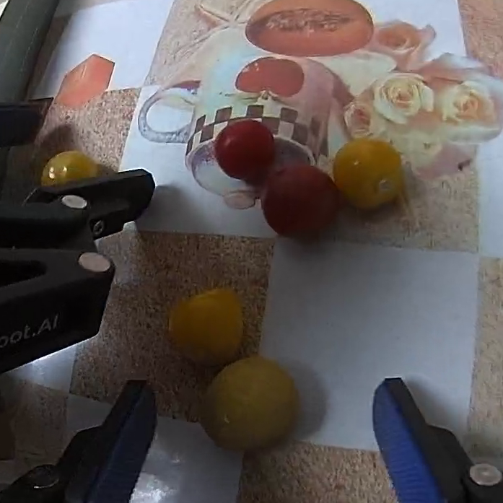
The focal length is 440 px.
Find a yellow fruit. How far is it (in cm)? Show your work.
Location: (207, 326)
Endpoints: (168, 326), (242, 326)
Size in pixels = 242 - 168 = 74 px
Real size ~ 2.2 cm
Distance = focal length * real size / size in pixels = 440 * 2.2 / 74 = 13.1 cm
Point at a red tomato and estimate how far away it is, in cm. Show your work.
Location: (243, 147)
Endpoints: (214, 150), (274, 150)
Size in pixels = 274 - 214 = 60 px
Real size ~ 1.9 cm
Distance = focal length * real size / size in pixels = 440 * 1.9 / 60 = 13.9 cm
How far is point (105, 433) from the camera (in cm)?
9.1
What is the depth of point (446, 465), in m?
0.079
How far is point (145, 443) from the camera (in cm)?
11.0
